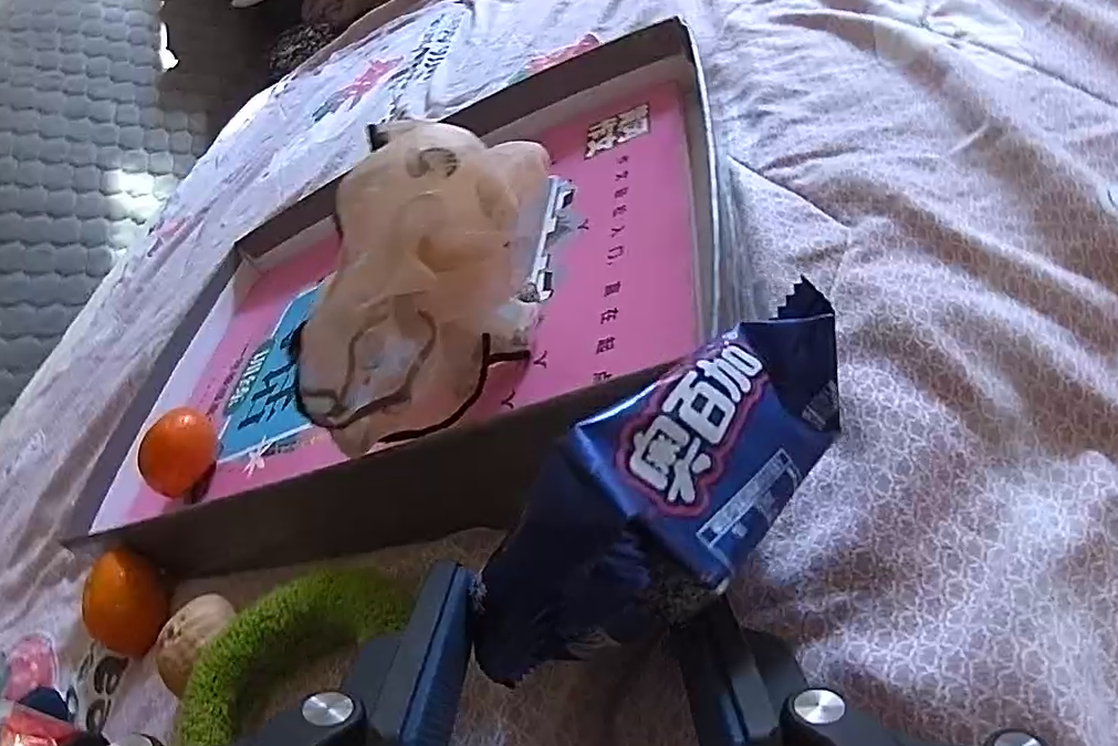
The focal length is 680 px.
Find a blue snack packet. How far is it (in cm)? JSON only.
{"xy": [647, 506], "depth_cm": 7.9}
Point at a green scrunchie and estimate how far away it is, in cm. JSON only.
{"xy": [327, 610], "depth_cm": 14.6}
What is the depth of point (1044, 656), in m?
0.083
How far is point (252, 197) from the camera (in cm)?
53.9
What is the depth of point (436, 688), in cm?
8.2
